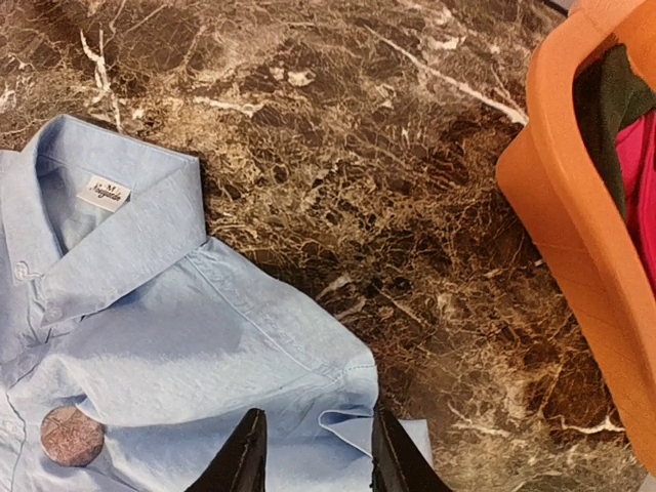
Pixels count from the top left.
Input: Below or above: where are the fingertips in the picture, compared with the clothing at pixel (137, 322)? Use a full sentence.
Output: In the picture, the fingertips are below the clothing at pixel (137, 322).
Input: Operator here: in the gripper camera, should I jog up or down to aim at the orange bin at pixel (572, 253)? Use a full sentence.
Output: In the gripper's camera frame, the direction toward the orange bin at pixel (572, 253) is up.
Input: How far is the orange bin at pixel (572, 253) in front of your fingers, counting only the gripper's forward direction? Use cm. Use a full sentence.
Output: In the pointing direction, the distance still to close between the jaws and the orange bin at pixel (572, 253) is 6.9 cm.
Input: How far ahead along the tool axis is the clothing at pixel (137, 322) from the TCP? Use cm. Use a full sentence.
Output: The axial distance from the jaws to the clothing at pixel (137, 322) is 7.5 cm.
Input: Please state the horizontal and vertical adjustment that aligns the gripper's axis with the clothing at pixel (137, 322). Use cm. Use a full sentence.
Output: Aligning the claw with the clothing at pixel (137, 322) in the gripper's frame takes 10.0 cm left and 2.4 cm down.
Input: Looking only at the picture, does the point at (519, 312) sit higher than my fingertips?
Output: Yes.
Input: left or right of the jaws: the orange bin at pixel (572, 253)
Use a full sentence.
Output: Relative to my fingers, the orange bin at pixel (572, 253) is on my right.
